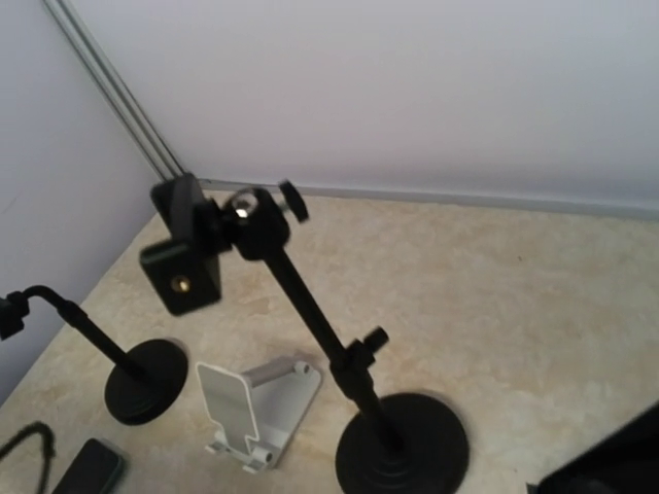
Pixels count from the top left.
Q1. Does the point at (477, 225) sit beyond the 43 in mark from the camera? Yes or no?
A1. no

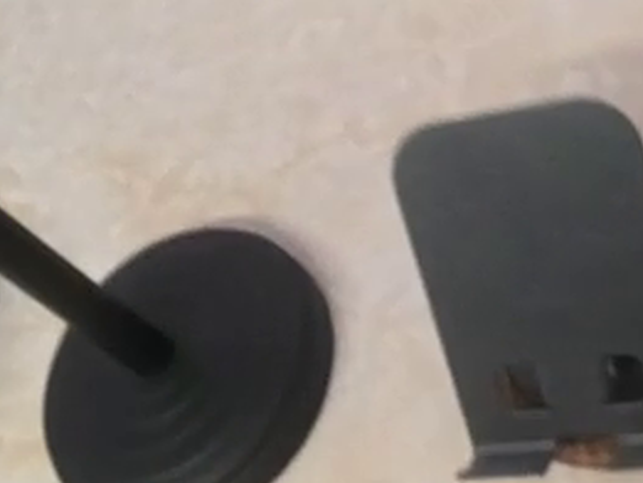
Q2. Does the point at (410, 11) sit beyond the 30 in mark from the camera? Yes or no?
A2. no

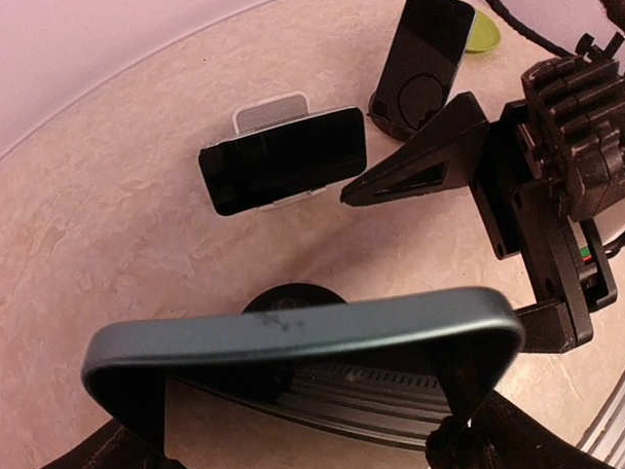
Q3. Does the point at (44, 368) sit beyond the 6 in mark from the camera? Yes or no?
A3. yes

